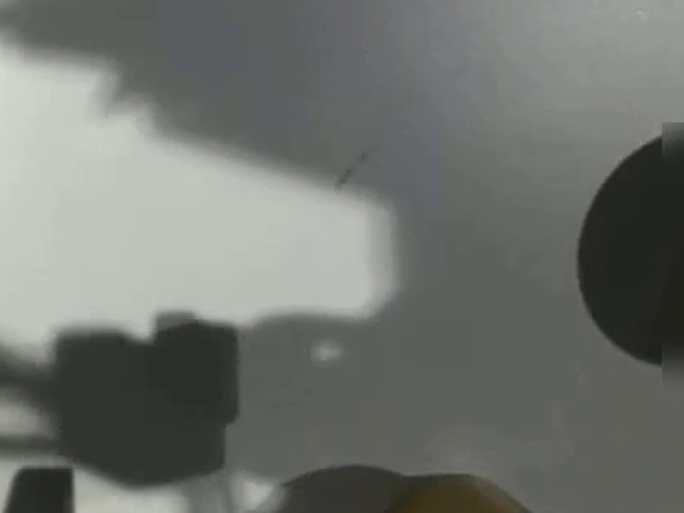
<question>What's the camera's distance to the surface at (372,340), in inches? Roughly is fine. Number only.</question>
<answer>11</answer>
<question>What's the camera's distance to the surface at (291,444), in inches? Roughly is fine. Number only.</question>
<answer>11</answer>
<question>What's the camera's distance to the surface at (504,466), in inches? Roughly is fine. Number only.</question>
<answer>11</answer>
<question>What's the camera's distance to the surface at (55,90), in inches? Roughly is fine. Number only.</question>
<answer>10</answer>
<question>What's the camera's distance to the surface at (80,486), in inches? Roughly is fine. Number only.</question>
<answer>10</answer>
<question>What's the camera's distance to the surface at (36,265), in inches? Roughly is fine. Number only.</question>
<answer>10</answer>
